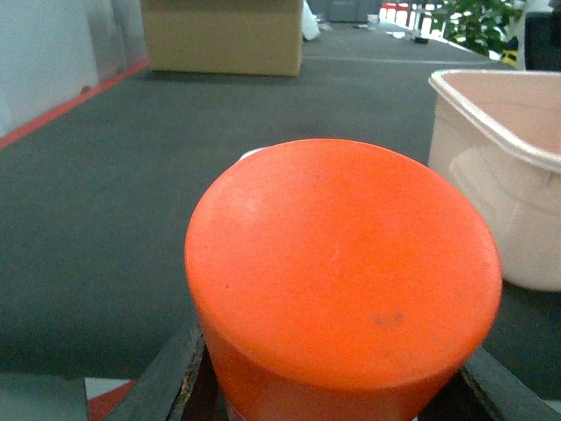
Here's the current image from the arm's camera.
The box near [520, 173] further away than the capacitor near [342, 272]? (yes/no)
Yes
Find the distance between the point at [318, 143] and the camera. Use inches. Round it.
~3 inches
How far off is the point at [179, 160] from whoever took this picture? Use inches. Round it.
~26 inches
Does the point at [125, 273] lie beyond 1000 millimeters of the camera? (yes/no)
No
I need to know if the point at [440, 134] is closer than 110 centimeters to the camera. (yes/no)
Yes
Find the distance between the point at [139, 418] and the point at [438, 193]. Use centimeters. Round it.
~6 centimeters
